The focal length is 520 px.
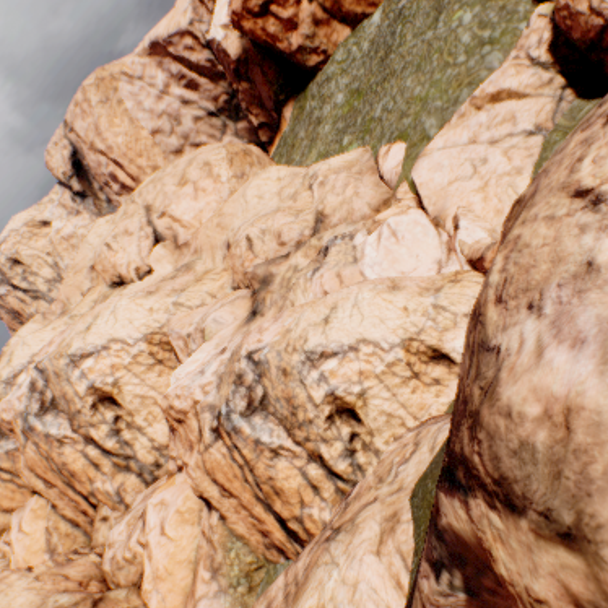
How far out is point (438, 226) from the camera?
25.2 m

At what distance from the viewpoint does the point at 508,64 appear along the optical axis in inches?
1044

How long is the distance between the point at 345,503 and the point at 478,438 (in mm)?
6453

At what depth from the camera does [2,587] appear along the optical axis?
32.1 m

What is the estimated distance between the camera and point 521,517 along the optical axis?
1.19 meters

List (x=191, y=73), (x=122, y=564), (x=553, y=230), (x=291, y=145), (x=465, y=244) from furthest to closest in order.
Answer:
(x=191, y=73), (x=291, y=145), (x=122, y=564), (x=465, y=244), (x=553, y=230)

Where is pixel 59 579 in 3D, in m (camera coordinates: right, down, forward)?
(-14.71, 16.80, 32.18)

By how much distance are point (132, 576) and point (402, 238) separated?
25.5m

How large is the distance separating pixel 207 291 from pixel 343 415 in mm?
23718

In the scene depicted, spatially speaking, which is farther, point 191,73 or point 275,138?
point 191,73

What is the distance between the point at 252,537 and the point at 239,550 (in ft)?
4.08

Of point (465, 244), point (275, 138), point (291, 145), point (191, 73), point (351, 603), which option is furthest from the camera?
point (191, 73)

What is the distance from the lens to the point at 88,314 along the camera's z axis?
44598 millimetres

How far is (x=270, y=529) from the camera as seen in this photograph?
24.6 metres

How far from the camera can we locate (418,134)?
32444 millimetres

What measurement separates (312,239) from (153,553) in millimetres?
20583

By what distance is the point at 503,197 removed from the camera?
24.2 meters

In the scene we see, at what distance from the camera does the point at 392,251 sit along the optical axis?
25272 millimetres

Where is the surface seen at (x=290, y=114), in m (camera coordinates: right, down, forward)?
(-1.32, -21.87, 62.17)

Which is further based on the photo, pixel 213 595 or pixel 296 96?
pixel 296 96

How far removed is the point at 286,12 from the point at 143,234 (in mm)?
26443

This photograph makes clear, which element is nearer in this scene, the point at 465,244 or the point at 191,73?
the point at 465,244

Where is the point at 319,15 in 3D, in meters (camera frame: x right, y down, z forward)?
(1.70, -27.08, 50.68)
